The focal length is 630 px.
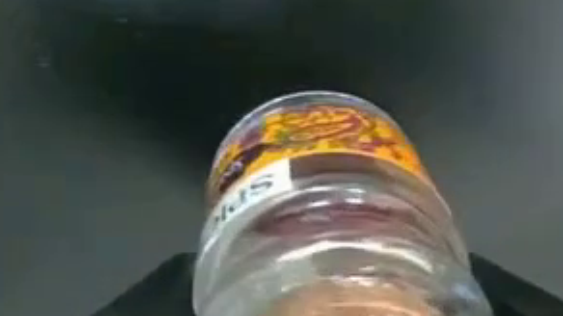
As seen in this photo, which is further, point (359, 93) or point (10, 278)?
point (10, 278)

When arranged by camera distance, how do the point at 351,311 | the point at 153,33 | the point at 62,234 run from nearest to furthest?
the point at 351,311, the point at 153,33, the point at 62,234

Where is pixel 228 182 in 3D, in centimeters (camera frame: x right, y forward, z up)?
(-0.8, 9.3, -0.4)

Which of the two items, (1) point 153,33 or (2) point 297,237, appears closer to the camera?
(2) point 297,237

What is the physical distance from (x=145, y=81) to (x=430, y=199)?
65 mm

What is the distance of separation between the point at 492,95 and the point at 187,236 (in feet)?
0.24

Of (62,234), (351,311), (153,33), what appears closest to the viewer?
(351,311)

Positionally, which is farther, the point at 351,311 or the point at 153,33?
the point at 153,33

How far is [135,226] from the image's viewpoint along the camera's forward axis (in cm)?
14.1

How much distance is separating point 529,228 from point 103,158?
0.09 metres

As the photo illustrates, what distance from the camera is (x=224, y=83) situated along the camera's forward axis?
0.13m

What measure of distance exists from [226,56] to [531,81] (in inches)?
2.35

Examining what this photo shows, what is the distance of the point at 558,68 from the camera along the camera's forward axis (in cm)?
12.3

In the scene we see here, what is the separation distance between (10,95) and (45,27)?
1.7 cm

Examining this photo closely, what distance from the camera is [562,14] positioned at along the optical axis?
11.8cm

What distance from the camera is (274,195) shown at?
0.08 m

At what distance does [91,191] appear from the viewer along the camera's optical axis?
0.14 meters

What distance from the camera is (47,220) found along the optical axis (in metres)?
0.14

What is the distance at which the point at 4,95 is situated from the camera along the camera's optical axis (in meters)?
0.13

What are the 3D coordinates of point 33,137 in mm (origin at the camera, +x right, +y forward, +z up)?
(-52, 132, 4)

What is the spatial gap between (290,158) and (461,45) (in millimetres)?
52

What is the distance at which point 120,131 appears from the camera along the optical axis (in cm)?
13.1

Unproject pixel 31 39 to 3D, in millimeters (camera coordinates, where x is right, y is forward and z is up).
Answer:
(-48, 122, 23)
